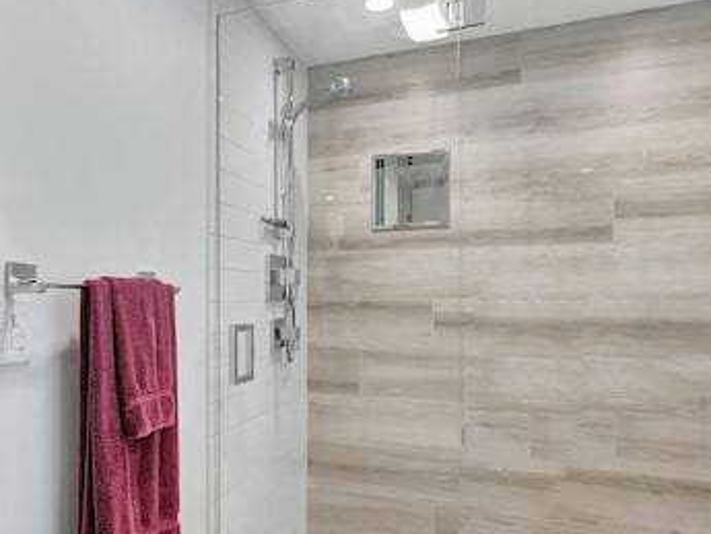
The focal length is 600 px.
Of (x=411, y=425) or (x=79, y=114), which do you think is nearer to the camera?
(x=79, y=114)

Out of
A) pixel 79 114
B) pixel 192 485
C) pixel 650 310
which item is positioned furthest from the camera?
pixel 650 310

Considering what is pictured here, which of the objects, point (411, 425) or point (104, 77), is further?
point (411, 425)

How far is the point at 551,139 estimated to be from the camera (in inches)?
90.2

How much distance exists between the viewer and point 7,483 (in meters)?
1.13

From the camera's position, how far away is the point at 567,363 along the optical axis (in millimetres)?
2261

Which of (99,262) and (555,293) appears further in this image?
(555,293)

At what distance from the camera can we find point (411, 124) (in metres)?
2.03

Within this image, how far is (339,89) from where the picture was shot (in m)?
2.06

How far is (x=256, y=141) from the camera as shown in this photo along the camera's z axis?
6.82 feet

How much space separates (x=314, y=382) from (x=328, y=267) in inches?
15.6

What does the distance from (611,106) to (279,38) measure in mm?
1142

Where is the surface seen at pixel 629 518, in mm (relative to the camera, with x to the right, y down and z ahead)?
(922, 870, 2174)

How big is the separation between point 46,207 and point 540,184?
1681 millimetres

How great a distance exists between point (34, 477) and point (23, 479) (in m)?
0.03

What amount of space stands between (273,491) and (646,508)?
1261 mm

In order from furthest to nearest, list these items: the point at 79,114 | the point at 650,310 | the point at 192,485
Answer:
the point at 650,310, the point at 192,485, the point at 79,114

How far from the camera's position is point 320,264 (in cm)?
205

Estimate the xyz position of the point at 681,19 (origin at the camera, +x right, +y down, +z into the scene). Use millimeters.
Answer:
(994, -762, 2137)

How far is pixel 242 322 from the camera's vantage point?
2033 millimetres

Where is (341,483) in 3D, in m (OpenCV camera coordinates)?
(-0.05, 0.73, 2.01)

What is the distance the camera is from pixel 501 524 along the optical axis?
86.8 inches

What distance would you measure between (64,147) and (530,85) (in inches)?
63.9
